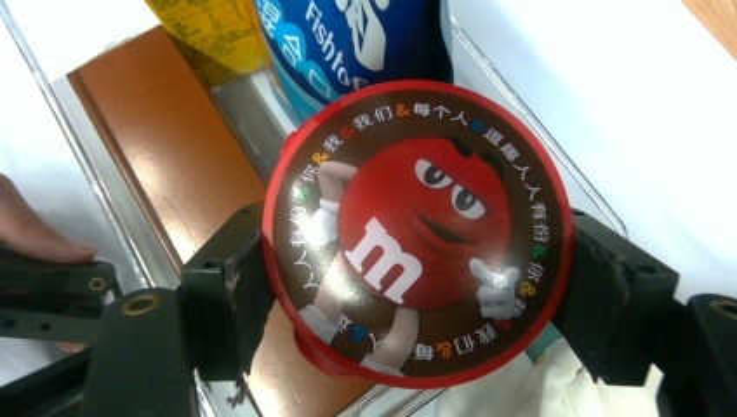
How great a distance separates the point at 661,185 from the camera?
222 mm

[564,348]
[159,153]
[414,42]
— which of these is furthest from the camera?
[159,153]

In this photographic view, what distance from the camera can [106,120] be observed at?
164 millimetres

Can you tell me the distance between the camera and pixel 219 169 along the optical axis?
159 millimetres

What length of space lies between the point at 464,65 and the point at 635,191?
0.127 m

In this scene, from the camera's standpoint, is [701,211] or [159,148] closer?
[159,148]

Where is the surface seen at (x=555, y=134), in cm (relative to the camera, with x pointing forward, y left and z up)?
(22.9, -11.4, 4.5)

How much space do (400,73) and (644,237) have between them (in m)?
0.202

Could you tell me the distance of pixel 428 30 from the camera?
0.078 m

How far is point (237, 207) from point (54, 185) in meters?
0.148

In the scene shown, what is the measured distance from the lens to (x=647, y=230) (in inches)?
8.51

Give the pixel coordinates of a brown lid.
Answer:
(418, 230)

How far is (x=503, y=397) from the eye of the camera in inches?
7.00

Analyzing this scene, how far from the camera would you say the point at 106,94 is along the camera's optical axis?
167 mm

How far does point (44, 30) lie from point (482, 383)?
33.5 cm

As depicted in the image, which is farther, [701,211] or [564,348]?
[701,211]

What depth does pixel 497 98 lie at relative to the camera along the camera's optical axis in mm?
234

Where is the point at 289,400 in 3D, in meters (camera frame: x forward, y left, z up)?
(0.138, 0.029, -0.071)
